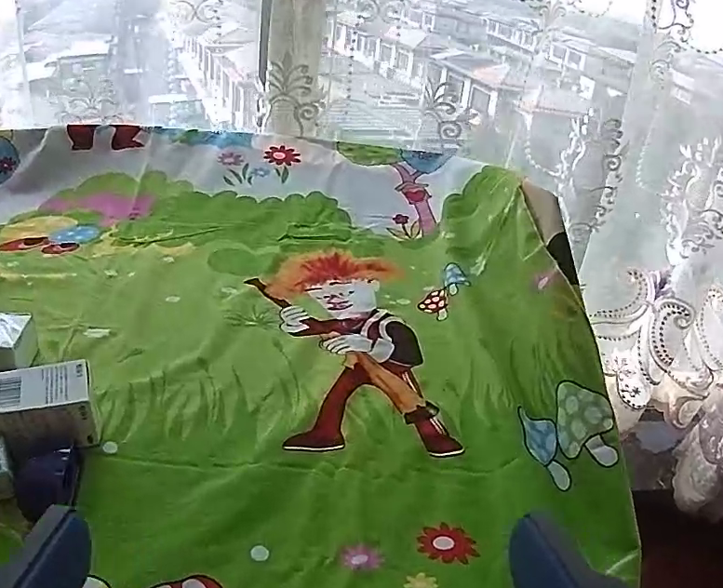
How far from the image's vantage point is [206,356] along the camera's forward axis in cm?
41.6

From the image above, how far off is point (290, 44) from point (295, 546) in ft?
1.901

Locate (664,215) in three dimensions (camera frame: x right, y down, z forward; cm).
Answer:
(49.4, -13.6, 83.5)

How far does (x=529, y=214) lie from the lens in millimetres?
465

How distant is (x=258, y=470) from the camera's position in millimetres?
330

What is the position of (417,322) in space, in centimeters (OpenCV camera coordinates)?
(4.8, 2.4, 49.2)

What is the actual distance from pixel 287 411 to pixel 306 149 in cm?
41.4

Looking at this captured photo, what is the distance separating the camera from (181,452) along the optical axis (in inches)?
13.22

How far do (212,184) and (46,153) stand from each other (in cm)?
23.3

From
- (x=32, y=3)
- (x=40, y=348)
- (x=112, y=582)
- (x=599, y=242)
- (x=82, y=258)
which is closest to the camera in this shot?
(x=112, y=582)

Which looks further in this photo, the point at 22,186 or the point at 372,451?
the point at 22,186

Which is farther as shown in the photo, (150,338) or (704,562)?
(704,562)

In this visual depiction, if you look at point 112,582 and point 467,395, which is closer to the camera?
point 112,582

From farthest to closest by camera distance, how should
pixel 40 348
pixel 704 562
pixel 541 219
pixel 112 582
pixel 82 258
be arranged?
pixel 704 562 → pixel 82 258 → pixel 541 219 → pixel 40 348 → pixel 112 582

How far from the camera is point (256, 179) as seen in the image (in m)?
0.657

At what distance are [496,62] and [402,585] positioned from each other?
62.3 cm

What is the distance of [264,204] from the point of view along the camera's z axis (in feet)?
2.058

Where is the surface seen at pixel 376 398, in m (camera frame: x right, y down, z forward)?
(0.011, 0.074, 0.404)

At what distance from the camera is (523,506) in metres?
0.327

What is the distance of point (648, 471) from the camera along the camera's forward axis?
103.7cm

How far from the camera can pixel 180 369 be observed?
39.9cm

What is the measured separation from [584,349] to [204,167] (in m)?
0.480

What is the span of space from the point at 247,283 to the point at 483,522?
29.6 cm
